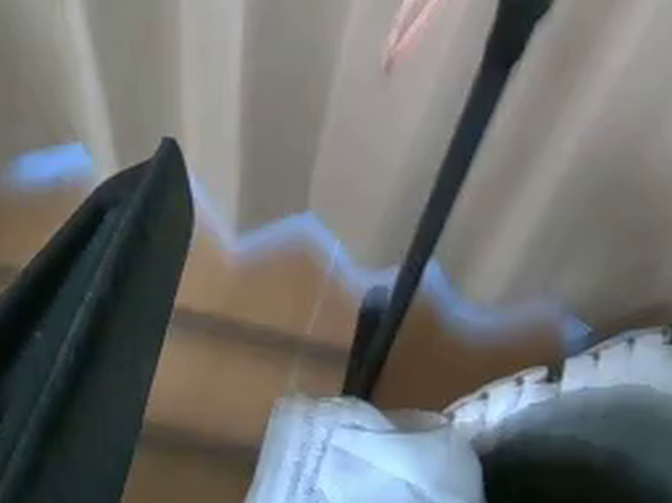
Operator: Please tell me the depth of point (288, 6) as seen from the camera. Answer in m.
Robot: ~0.924 m
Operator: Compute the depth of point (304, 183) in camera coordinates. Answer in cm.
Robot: ~120.2 cm
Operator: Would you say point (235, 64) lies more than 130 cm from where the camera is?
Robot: Nope
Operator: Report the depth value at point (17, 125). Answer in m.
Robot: ~1.183 m
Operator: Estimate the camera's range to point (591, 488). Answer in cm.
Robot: ~104.1 cm
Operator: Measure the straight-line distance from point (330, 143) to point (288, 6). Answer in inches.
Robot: ~9.1 in
